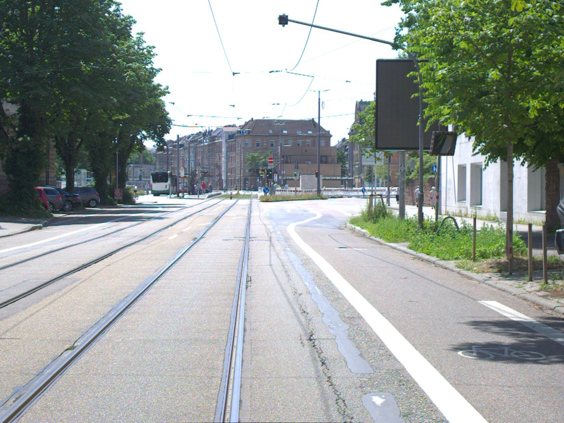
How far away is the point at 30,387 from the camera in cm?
932

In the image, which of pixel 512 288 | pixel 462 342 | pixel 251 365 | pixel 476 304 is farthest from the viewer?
pixel 512 288

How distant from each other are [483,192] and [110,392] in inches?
2032

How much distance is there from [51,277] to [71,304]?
16.2 ft

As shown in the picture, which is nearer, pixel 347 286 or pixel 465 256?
pixel 347 286

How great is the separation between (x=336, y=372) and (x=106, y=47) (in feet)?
159

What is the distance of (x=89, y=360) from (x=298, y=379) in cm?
208

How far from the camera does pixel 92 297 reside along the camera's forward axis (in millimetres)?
16814

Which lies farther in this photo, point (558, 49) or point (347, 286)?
point (558, 49)

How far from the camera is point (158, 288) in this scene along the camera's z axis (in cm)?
1851

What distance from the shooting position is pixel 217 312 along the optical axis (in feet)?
49.1

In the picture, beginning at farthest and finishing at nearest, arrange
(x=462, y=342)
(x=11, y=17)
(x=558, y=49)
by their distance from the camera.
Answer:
1. (x=11, y=17)
2. (x=558, y=49)
3. (x=462, y=342)

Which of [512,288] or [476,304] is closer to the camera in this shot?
[476,304]

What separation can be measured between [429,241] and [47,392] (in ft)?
71.8

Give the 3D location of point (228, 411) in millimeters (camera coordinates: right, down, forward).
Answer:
(-374, 1377, 8383)

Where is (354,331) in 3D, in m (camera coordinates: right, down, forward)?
(0.76, 1.26, 12.74)

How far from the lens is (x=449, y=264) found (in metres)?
24.8

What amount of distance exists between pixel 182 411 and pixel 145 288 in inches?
395

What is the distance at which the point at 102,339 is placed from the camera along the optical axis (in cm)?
1223

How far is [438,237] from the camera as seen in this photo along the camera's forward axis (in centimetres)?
2975

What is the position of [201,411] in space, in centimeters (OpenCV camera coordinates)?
(-56, 138, 836)

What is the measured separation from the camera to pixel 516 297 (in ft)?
58.2

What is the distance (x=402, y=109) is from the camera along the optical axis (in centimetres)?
4135
